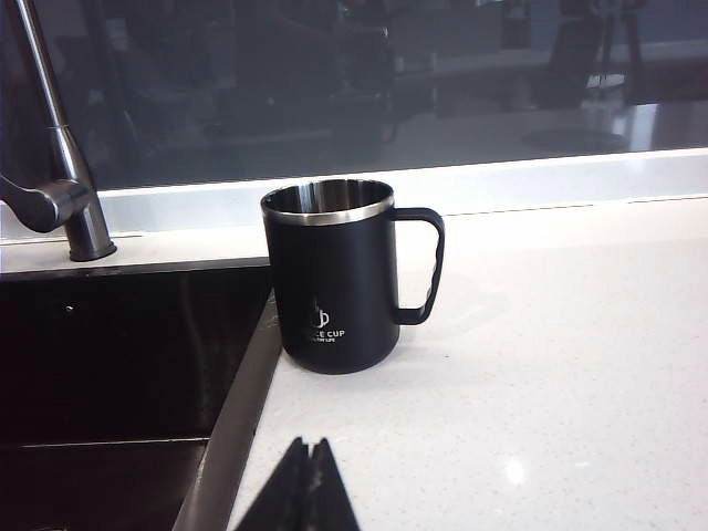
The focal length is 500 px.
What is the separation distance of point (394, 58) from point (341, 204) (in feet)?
0.989

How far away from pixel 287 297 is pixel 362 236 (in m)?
0.063

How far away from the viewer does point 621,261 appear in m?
0.450

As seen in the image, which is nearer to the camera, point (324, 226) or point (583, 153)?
point (324, 226)

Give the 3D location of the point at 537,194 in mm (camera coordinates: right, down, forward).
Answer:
(211, -83, 601)

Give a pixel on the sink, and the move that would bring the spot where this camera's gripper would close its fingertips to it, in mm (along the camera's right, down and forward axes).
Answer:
(112, 354), offset (-249, 57, 431)

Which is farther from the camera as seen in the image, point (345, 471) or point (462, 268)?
point (462, 268)

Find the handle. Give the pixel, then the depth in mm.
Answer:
[439,261], 316 mm

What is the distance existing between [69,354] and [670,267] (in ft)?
1.918

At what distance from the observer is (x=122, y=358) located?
528 millimetres

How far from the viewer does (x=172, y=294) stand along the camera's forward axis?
0.501 m

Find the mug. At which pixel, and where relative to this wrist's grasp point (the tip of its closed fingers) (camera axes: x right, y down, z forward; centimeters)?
[330,278], offset (-0.9, -2.9, 19.8)

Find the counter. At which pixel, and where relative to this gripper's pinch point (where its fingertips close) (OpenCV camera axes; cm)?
[553,366], offset (13.0, 2.7, 22.1)

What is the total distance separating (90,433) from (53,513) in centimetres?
10.1

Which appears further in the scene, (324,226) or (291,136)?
(291,136)

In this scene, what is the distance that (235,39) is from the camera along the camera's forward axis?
56.0 cm

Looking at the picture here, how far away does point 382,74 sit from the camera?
57.5 centimetres

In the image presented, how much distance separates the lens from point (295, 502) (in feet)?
0.269

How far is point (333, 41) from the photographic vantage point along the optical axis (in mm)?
561

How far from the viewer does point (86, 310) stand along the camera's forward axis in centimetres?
50.9

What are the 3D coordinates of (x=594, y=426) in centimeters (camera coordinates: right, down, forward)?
(12.3, 8.5, 26.6)
